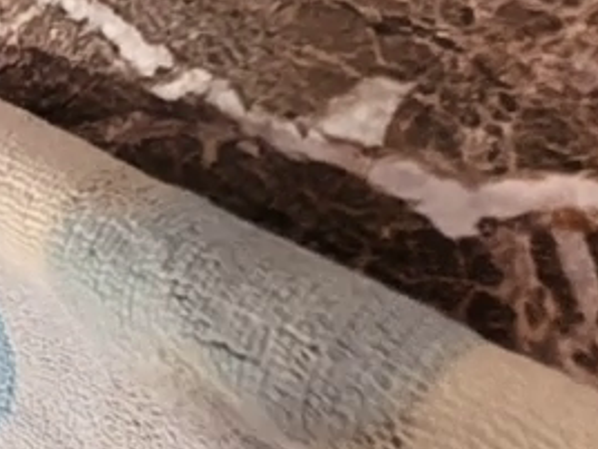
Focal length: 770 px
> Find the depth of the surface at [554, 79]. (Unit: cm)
Looks like 8.6 cm.
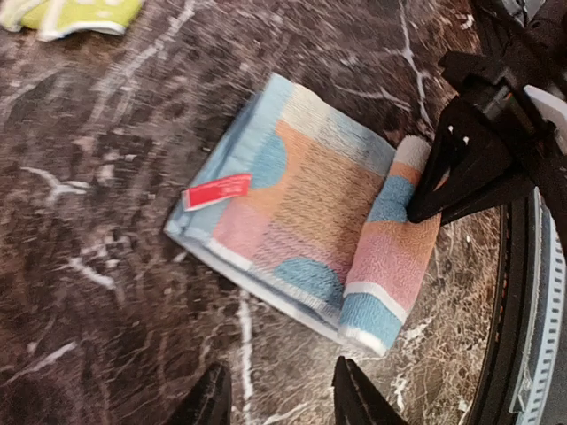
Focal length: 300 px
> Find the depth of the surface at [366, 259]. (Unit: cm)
Looks like 16.8 cm.
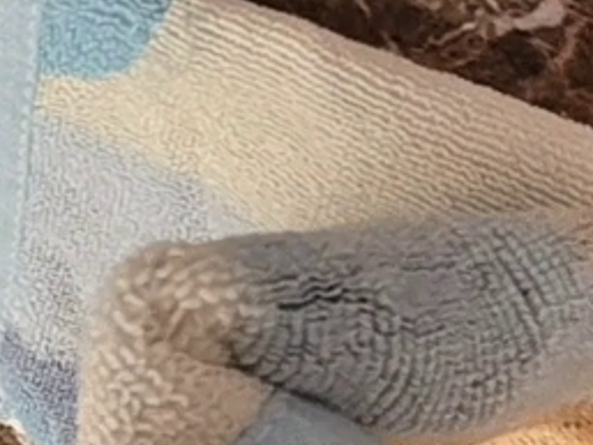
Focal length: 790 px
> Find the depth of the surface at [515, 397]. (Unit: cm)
Looks like 9.3 cm.
